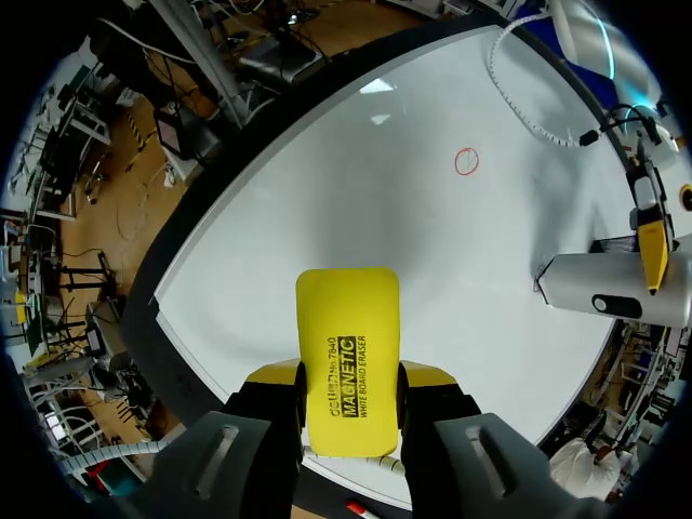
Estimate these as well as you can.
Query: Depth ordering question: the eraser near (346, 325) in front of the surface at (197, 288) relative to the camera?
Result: yep
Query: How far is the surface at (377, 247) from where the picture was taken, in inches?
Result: The camera is 8.0 inches from the surface at (377, 247).
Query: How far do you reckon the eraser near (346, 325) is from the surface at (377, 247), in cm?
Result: About 12.0 centimeters.
